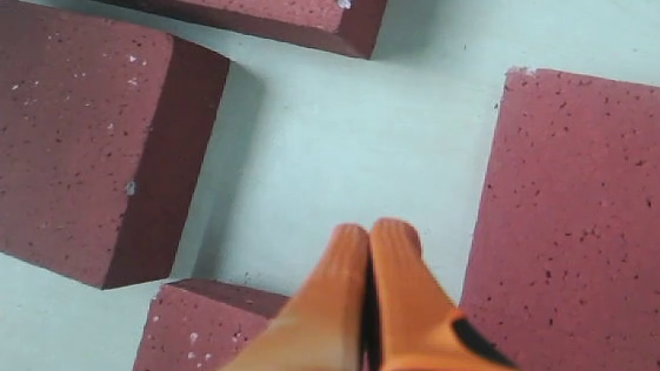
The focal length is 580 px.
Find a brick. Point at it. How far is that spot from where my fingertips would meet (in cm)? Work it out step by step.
Where the fingertips would meet: pixel (373, 265), depth ≈ 12.0 cm
Brick: pixel (108, 103), depth ≈ 27.5 cm
Forward = object depth − fingertip depth = 27.5 − 12.0 = 15.5 cm
Right of the fingertips ≈ -12.5 cm
Down from the fingertips ≈ -3.6 cm
Distance = √(forward² + right² + down²) = √(15.5² + (-12.5)² + (-3.6)²) = 20.2 cm
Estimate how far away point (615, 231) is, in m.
0.203
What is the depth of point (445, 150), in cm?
27.5
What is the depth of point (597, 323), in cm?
20.0
